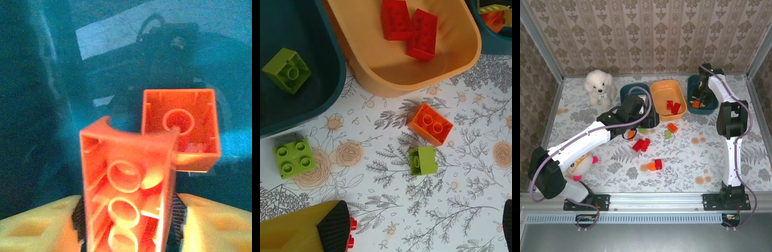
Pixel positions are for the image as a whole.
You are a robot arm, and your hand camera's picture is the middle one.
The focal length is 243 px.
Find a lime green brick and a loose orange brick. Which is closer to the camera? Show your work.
Lime green brick: pixel (422, 159), depth ~ 27.0 cm
Loose orange brick: pixel (431, 124), depth ~ 30.0 cm
Comparison: 27.0 < 30.0
Closer: lime green brick
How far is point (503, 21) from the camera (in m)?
0.344
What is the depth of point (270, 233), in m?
0.070
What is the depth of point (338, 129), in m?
0.273
